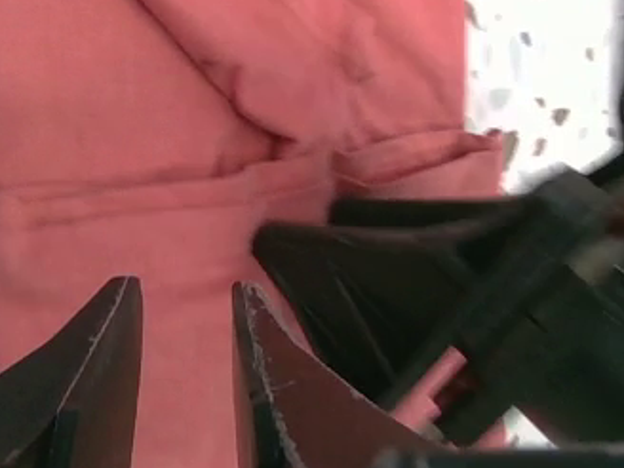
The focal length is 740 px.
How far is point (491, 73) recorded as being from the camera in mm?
400

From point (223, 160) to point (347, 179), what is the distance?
2.36 inches

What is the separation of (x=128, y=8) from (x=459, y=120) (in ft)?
0.578

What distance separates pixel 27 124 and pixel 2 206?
0.026 m

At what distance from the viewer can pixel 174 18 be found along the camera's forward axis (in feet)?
0.792

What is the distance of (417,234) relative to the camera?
0.222 m

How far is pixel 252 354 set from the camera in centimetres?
10.4

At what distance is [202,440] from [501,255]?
0.413 ft

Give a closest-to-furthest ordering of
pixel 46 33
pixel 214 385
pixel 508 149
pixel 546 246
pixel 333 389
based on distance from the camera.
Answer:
1. pixel 333 389
2. pixel 546 246
3. pixel 46 33
4. pixel 214 385
5. pixel 508 149

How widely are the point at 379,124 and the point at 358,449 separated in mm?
260

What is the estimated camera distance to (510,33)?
0.409 m

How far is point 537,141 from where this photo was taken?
0.436 metres

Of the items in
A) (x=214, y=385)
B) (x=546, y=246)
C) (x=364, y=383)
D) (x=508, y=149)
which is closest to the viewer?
(x=546, y=246)

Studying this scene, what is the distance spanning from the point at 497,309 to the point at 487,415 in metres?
0.033

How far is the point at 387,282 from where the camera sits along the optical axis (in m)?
0.233

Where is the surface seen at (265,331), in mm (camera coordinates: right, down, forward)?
(-7, 14, 112)

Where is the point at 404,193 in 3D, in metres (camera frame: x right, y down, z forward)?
(0.039, -0.018, 0.326)

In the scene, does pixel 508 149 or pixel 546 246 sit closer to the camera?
pixel 546 246

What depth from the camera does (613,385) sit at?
0.206 meters

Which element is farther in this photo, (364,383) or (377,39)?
(377,39)

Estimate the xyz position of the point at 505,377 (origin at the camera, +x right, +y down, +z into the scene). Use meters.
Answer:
(0.052, 0.038, 0.212)

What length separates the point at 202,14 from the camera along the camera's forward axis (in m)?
0.249

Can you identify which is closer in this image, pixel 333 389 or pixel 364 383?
pixel 333 389
